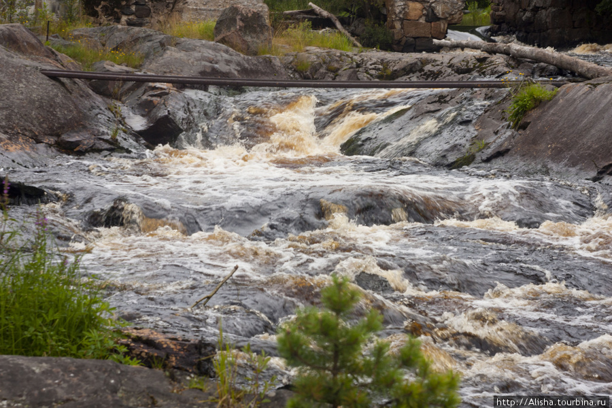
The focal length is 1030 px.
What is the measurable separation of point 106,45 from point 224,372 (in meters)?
22.9

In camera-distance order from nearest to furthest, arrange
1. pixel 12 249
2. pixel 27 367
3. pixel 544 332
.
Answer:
1. pixel 27 367
2. pixel 12 249
3. pixel 544 332

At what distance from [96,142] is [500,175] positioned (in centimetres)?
686

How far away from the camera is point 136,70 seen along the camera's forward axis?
22797mm

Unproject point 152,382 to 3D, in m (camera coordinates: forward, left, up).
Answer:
(3.86, 0.57, -0.67)

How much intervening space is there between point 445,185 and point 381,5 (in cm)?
2665

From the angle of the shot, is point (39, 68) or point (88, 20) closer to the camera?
point (39, 68)

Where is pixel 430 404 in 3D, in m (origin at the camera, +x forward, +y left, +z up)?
(2.93, -0.35, -0.57)

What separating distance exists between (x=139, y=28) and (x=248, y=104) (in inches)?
226

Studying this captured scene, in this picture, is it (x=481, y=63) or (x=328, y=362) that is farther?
(x=481, y=63)

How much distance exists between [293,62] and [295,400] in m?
24.6

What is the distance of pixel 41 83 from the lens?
1717cm

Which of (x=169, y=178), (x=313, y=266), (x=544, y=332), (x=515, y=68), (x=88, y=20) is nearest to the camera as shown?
(x=544, y=332)

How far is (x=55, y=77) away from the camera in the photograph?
17703 mm

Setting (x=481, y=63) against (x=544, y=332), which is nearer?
(x=544, y=332)

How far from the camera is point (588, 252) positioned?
31.4 ft

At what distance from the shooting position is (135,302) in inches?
252

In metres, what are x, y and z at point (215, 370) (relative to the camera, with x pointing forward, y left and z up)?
(4.25, 0.37, -0.68)

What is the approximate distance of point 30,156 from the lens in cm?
1520

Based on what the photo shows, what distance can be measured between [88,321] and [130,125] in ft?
50.0

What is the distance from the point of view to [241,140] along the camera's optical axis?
20.4 m

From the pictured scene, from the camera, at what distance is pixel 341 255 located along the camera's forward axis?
30.1 feet

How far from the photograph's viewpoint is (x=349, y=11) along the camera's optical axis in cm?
4122
